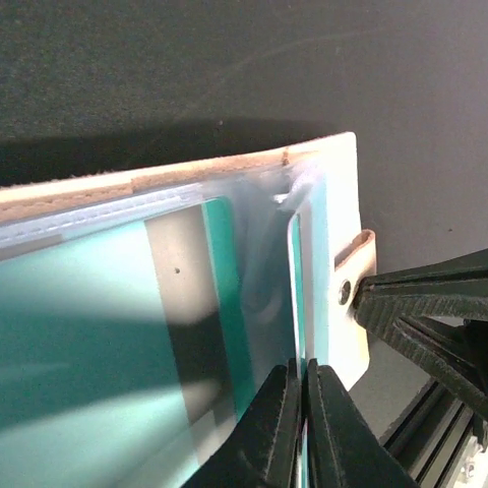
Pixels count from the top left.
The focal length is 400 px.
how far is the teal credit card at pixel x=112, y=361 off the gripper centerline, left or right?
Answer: Just about 3.9 centimeters to the left.
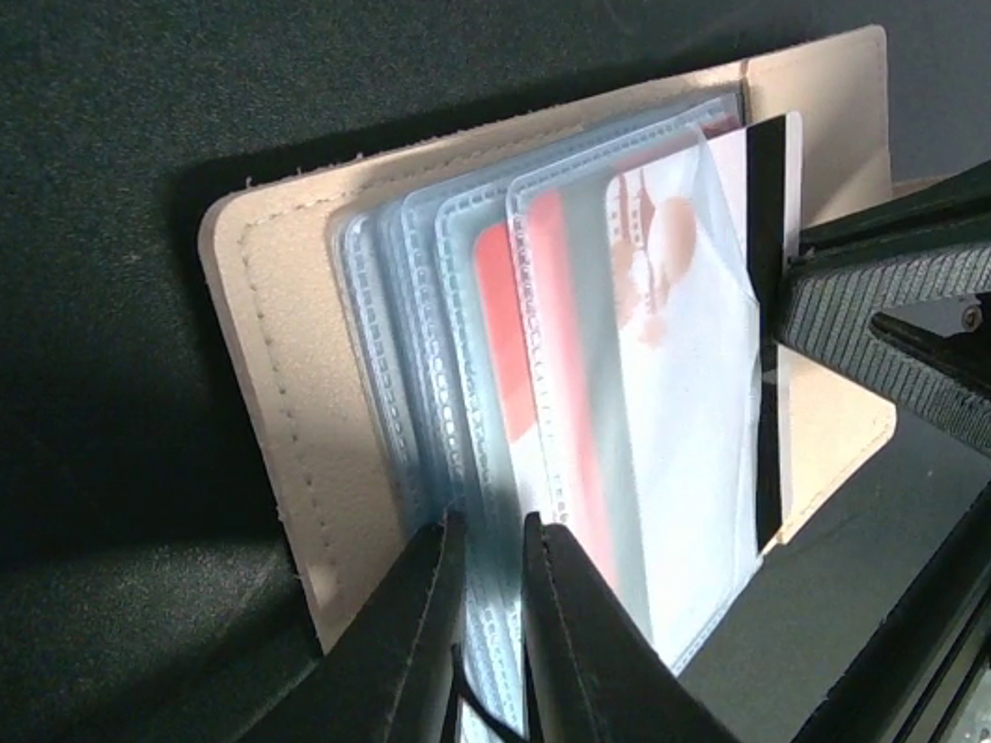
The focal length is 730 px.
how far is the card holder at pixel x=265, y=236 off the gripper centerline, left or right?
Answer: Just about 2.4 centimeters to the left.
